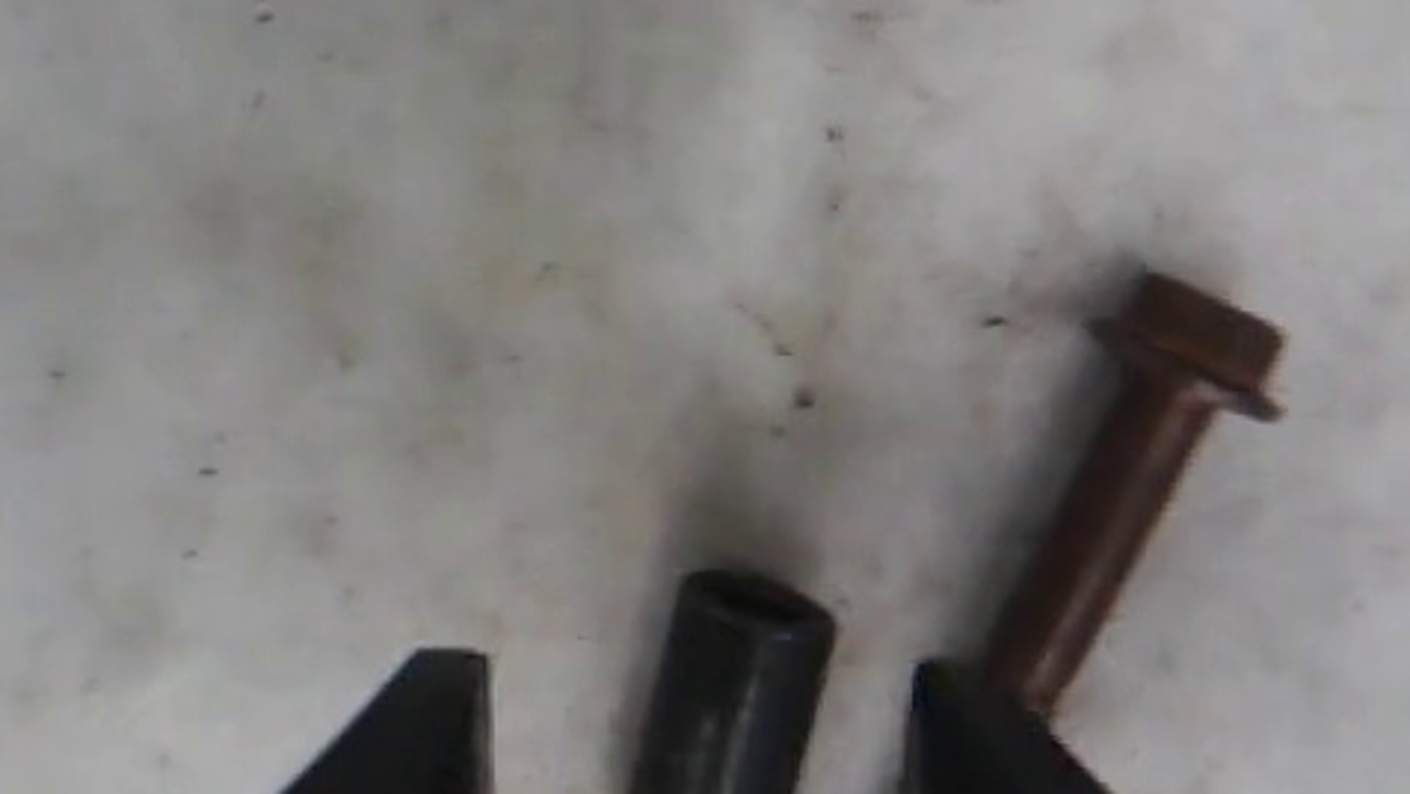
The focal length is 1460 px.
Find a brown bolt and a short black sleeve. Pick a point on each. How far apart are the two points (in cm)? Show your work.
Brown bolt: pixel (1133, 487), depth ~ 15.6 cm
Short black sleeve: pixel (727, 739), depth ~ 15.6 cm
Difference in the image plane ~ 5.1 cm
Depth difference = 15.6 - 15.6 = 0.0 cm
Straight-line distance = sqrt(difference in the image plane**2 + depth difference**2) = sqrt(5.1**2 + 0.0**2) = 5.1 cm
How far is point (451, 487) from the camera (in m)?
0.169
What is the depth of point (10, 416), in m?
0.169
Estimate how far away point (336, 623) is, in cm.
17.2
